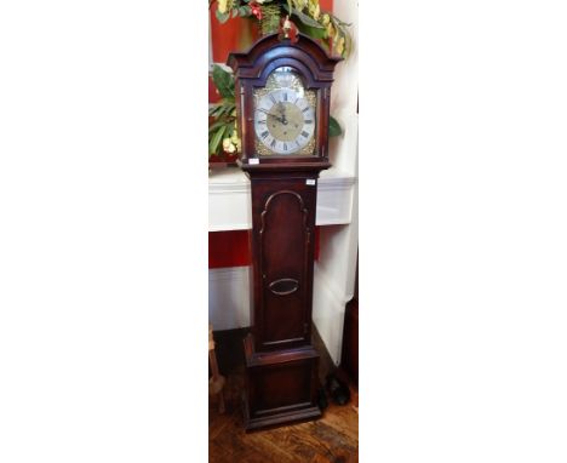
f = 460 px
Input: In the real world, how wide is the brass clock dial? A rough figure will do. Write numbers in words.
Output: Twenty-two centimetres.
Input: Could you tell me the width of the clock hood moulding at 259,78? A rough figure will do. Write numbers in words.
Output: Forty-six centimetres.
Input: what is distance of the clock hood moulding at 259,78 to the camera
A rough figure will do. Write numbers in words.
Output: One hundred sixty-one centimetres.
